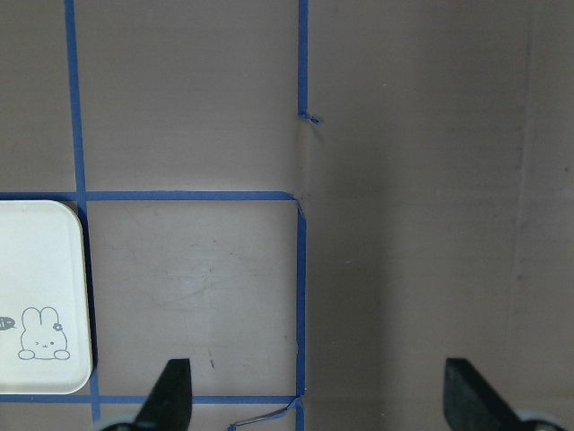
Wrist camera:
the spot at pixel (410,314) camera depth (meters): 0.47
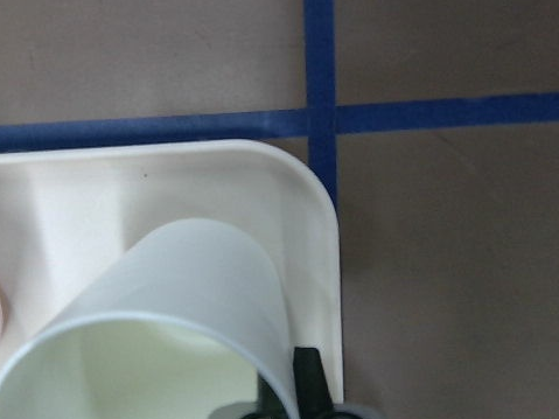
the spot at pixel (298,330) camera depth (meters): 0.21
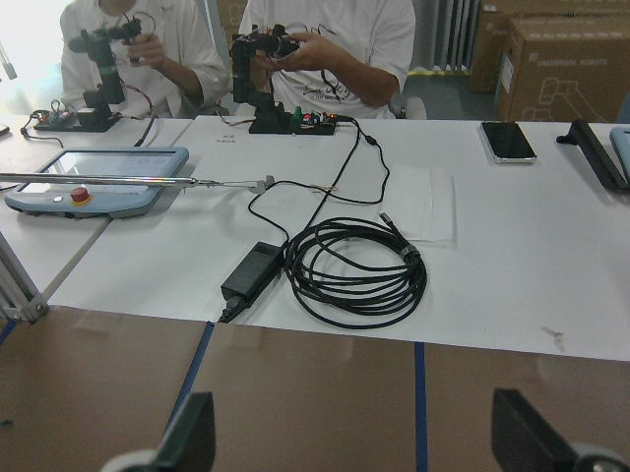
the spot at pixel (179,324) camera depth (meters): 0.53
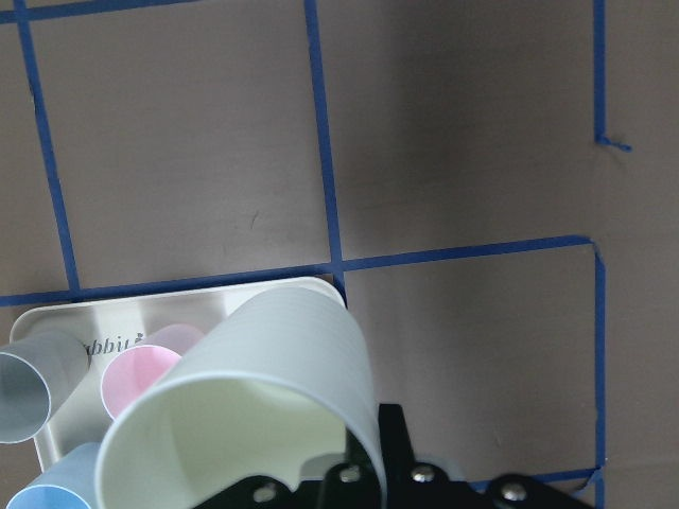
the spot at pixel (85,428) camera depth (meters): 0.47
